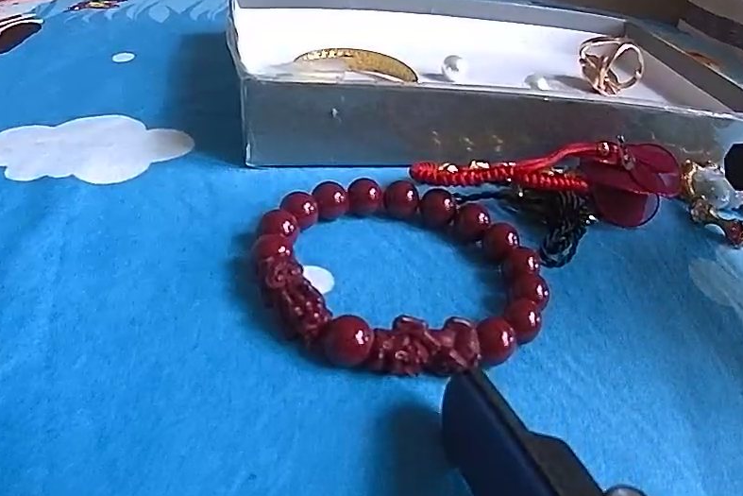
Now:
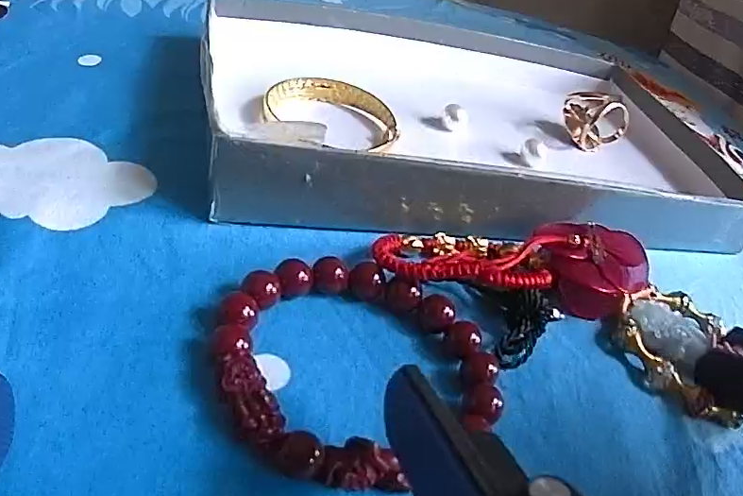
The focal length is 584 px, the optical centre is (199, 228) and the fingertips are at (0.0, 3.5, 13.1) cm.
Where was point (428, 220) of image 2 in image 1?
[460, 151]
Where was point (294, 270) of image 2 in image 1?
[329, 192]
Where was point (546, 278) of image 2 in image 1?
[580, 182]
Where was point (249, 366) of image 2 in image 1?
[292, 264]
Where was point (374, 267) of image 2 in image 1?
[407, 184]
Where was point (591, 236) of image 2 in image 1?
[619, 145]
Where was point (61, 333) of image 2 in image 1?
[108, 263]
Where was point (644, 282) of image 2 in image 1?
[676, 185]
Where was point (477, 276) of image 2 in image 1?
[511, 178]
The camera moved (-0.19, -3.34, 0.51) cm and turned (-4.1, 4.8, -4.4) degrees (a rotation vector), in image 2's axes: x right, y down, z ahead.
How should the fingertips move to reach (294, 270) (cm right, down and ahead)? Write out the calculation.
In image 1: (329, 192)
Lens distortion: small
Corrected for the turn = (329, 192) rotated by (4.1, -4.8, 4.4) degrees = (283, 159)
Shift in y = 159 - 270 = -111 px
Pixels from centre = 159 - 228 = -69 px
Depth = (focal length · move down - pixels from centre · move ahead) / shift = (584 · (-3.34) - (-69) · 0.51) / (-111) = (-1950.56 - (-35.19)) / (-111) = -1915.37 / (-111) = 17.3 cm
Right of the camera = (x - centre x) · depth / focal length = (294 - 199) · 17.3 / 584 = 2.8 cm
Down from the camera = (y - centre y) · depth / focal length = (270 - 228) · 17.3 / 584 = 1.2 cm
From the fingertips = (right, down, depth) - fingertips = (2.8, 1.2, 17.3) - (0.0, 3.5, 13.1) = (2.8, -2.3, 4.2) cm
Between the fingers? no
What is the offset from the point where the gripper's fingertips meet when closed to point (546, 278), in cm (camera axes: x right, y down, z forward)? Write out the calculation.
In image 1: (580, 182)
Lens distortion: too large to triangulate
Depth ≈ 16.3 cm
Right of the camera ≈ 11.1 cm
Down from the camera ≈ 1.6 cm
From the fingertips = (right, down, depth) - fingertips = (11.1, 1.6, 16.3) - (0.0, 3.5, 13.1) = (11.1, -1.9, 3.2) cm
Between the fingers? no
